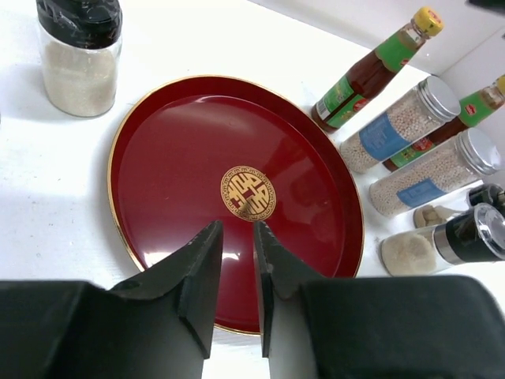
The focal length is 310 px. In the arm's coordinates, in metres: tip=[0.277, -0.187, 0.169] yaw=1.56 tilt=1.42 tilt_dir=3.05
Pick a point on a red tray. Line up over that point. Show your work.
Red tray: pixel (213, 148)
Going straight down, the gripper lands at: (160, 290)
Offset right in the image ≈ 0.037 m
Offset up in the image ≈ 0.165 m
Image right, in the arm's axes = (cos(yaw), sin(yaw)) = (cos(1.56), sin(1.56)) = (0.011, 1.000)
Image up, in the arm's axes = (-sin(yaw), cos(yaw)) = (-1.000, 0.011)
Move = offset right × image right + offset up × image up = 0.037 × (0.011, 1.000) + 0.165 × (-1.000, 0.011) = (-0.165, 0.039) m
New position = tip + move = (0.277, -0.187) + (-0.165, 0.039) = (0.112, -0.148) m
Length of the move = √((-0.165)² + 0.039²) = 0.170 m
Already lined up (within 0.02 m)? 0.170 ≥ 0.02, so no
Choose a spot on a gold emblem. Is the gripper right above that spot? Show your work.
Gold emblem: pixel (248, 193)
Going straight down, the gripper lands at: (160, 290)
Offset right in the image ≈ 0.083 m
Offset up in the image ≈ 0.117 m
Image right, in the arm's axes = (cos(yaw), sin(yaw)) = (cos(1.56), sin(1.56)) = (0.011, 1.000)
Image up, in the arm's axes = (-sin(yaw), cos(yaw)) = (-1.000, 0.011)
Move = offset right × image right + offset up × image up = 0.083 × (0.011, 1.000) + 0.117 × (-1.000, 0.011) = (-0.116, 0.084) m
New position = tip + move = (0.277, -0.187) + (-0.116, 0.084) = (0.161, -0.103) m
Length of the move = √((-0.116)² + 0.084²) = 0.143 m
Lined up (within 0.02 m)? 0.143 ≥ 0.02, so no
